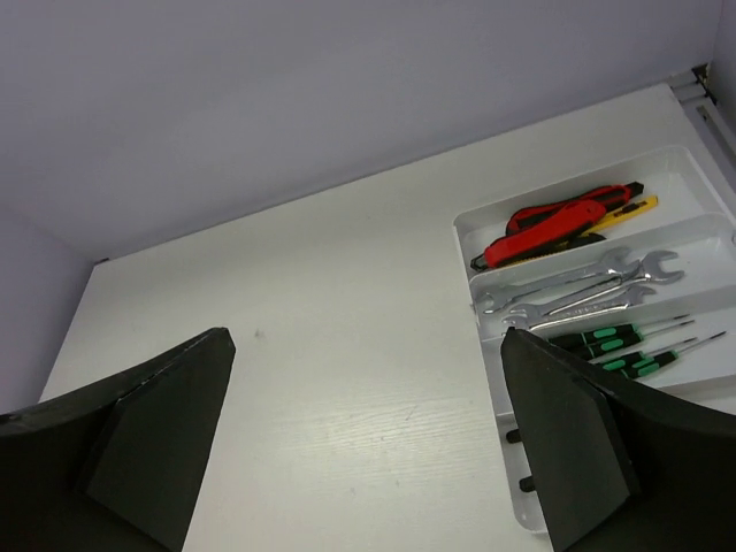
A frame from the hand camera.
How far apart, point to point, are the slim yellow cutter near (635, 207) and pixel (485, 447)? Give it in millimeters. Tell me briefly. Answer: Just about 320mm.
What is the direct line distance between pixel (204, 255) and the white rectangular plastic tray near (681, 181)? Give it in millimeters. Tell me briefly. Answer: Close to 731mm.
What is the range offset of pixel (204, 255) behind pixel (215, 497)? Give it in millimeters. Tell me briefly. Answer: Looks like 273mm.
How far is pixel (535, 408) from pixel (270, 200)? Give it in millimeters. Tell me briefly. Answer: Somewhere around 769mm.
Given pixel (485, 447) and pixel (282, 368), return the one closer to the camera. Tell me briefly. Answer: Pixel (485, 447) is nearer.
